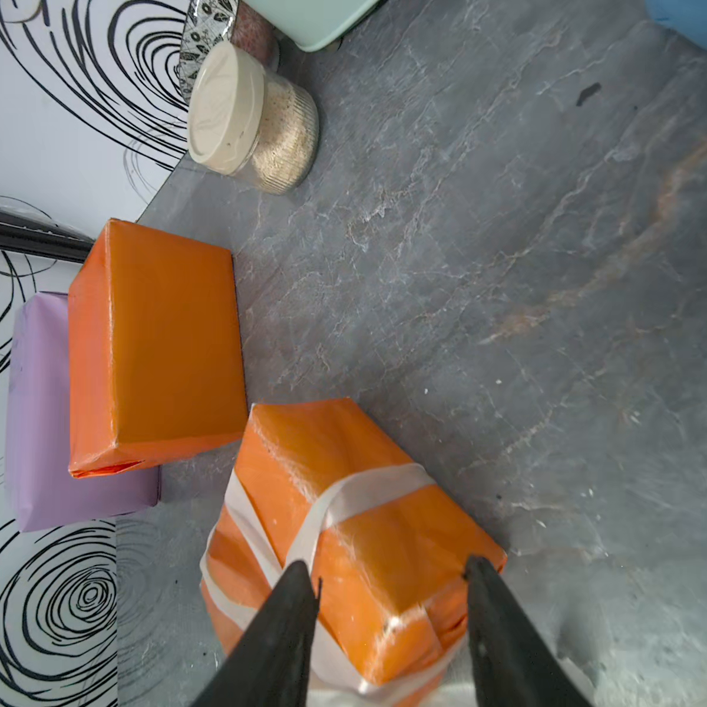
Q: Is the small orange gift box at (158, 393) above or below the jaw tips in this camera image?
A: Above
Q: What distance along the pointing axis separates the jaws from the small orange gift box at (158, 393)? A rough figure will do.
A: 20 centimeters
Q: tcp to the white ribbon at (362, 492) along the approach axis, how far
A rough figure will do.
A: 7 centimeters
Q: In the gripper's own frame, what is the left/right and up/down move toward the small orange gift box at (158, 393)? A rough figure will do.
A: Left: 19 centimeters / down: 8 centimeters
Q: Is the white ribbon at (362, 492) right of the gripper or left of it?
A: Left
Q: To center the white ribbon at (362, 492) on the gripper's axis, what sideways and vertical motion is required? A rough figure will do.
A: Left: 1 centimeter / down: 5 centimeters
